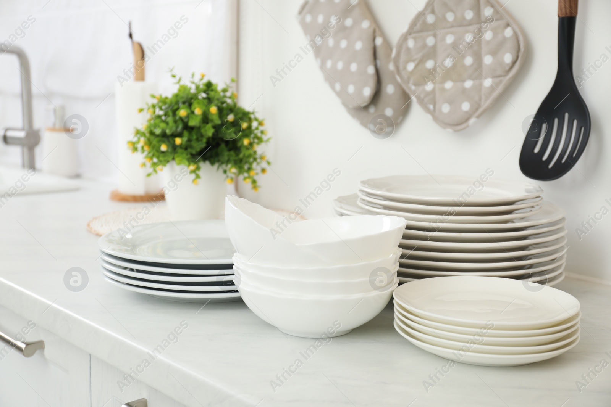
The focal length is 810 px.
1. What's the straight distance from the stacked white bowl at (x=313, y=268) over to the white dinner plate at (x=445, y=226)?
18.3 cm.
2. Find the distance between the woven placemat at (x=142, y=218) and the paper towel roll at (x=126, y=134).
22.0 cm.
3. How far from the camera would you say the paper towel roll at (x=126, y=134) is?
149.9 cm.
4. Tell me the distance from the viewpoint to the white flower pot at (x=192, y=193).
128.9 cm.
5. Report the point-to-point distance between the white flower pot at (x=192, y=193) and the point at (x=338, y=73).
30.0 cm.
6. Looking at this photo, what's the depth of the woven placemat at (x=142, y=218)?
135.5 cm.
7. What's the 3D distance the point at (x=490, y=336) to the point at (x=509, y=153)?
36.8 cm.
